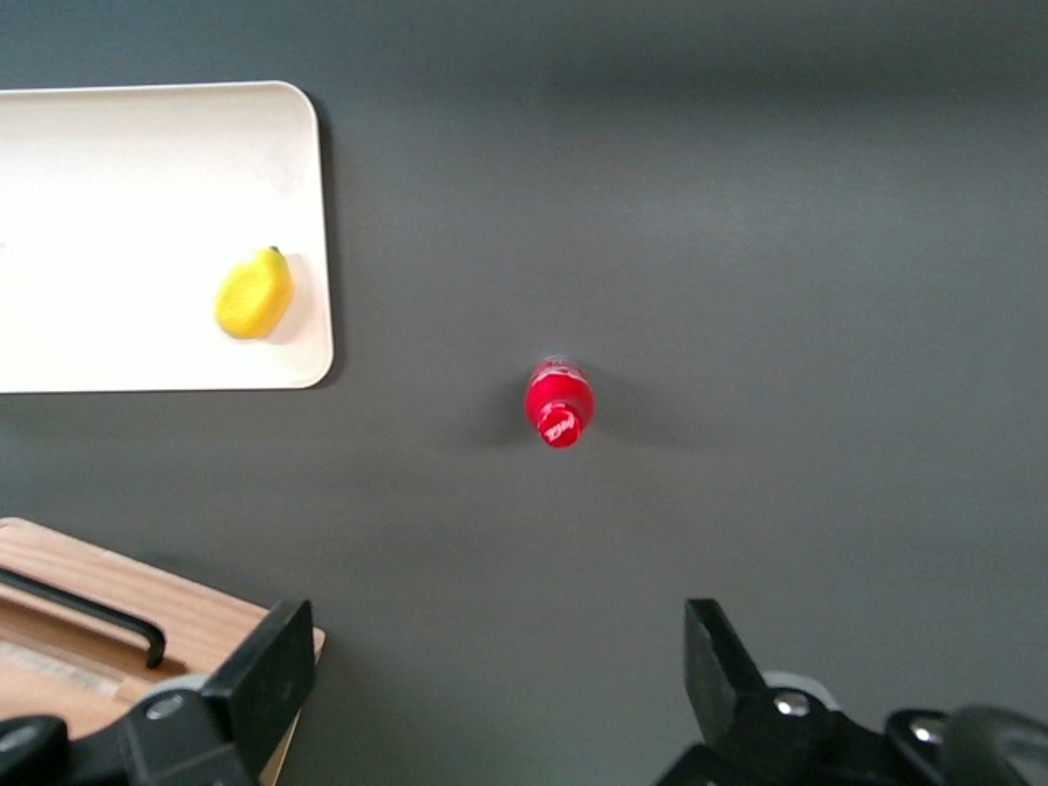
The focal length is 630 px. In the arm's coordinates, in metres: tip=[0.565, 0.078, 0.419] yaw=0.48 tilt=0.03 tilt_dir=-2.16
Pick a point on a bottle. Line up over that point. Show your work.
Bottle: at (559, 400)
Spot straight below the gripper: (532, 411)
Error right in the picture ≈ 0.018 m
Error up in the picture ≈ 0.010 m
Picture right, in the arm's axes = (cos(yaw), sin(yaw)) = (cos(0.48), sin(0.48)) = (0.887, 0.462)
Picture up, in the arm's axes = (-sin(yaw), cos(yaw)) = (-0.462, 0.887)
Move = error right × picture right + error up × picture up = 0.018 × (0.887, 0.462) + 0.010 × (-0.462, 0.887) = (0.011, 0.017) m
Target = tip + move = (0.565, 0.078) + (0.011, 0.017) = (0.576, 0.095) m
Length of the move = √(0.011² + 0.017²) = 0.02025 m
Lined up before the move (within 0.02 m)? 0.02025 ≥ 0.02, so no
